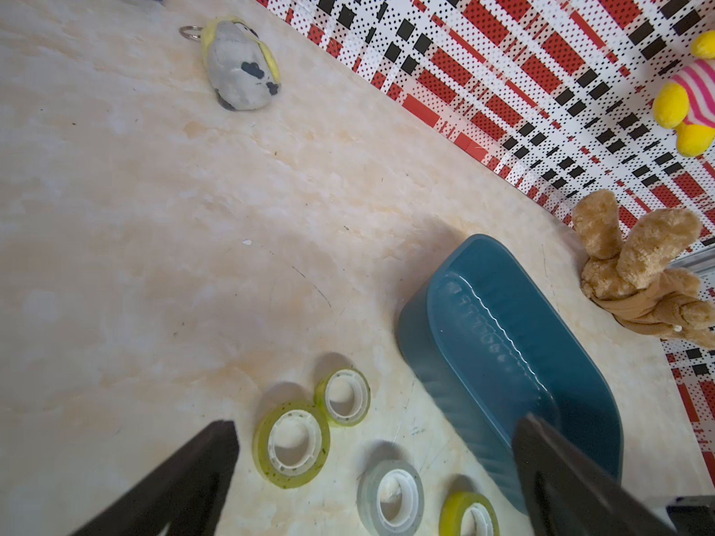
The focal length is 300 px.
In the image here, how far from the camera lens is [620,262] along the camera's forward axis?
0.452 metres

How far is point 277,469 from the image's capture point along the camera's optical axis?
0.625 feet

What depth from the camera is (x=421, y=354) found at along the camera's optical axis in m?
0.253

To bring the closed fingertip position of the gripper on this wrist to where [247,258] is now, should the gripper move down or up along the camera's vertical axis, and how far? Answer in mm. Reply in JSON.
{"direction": "up", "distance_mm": 57}

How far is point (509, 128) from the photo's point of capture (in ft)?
1.690

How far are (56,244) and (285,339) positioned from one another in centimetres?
15.3

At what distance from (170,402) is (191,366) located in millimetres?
21

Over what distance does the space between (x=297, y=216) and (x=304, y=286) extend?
6.7cm

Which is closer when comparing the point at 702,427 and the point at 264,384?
the point at 264,384

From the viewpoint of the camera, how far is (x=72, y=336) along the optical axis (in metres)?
0.183

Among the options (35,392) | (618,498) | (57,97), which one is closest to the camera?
(618,498)

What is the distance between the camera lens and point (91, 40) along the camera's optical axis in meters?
0.260

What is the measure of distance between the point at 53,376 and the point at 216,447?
148 millimetres

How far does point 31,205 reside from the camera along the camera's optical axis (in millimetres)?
198

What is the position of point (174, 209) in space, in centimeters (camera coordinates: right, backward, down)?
(-14.0, -23.8, -4.2)

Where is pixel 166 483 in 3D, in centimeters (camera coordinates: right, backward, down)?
(-4.3, -7.0, 4.5)

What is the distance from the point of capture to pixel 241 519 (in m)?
0.186

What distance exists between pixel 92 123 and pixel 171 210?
0.083 m

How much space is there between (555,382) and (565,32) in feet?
1.422

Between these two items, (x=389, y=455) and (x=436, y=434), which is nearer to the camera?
(x=389, y=455)

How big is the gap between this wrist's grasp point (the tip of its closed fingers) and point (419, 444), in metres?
0.195

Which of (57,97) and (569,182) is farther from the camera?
(569,182)

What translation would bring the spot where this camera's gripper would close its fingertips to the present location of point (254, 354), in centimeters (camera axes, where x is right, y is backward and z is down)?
(-7.9, -12.9, 1.0)

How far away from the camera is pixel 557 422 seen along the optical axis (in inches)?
13.48

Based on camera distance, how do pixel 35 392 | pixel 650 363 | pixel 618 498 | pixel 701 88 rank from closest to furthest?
pixel 618 498
pixel 35 392
pixel 701 88
pixel 650 363

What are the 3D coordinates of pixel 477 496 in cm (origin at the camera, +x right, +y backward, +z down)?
(10.0, -24.7, 17.7)

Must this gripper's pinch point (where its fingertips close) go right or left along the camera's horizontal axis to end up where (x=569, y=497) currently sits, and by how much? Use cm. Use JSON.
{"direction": "right", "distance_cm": 4.5}
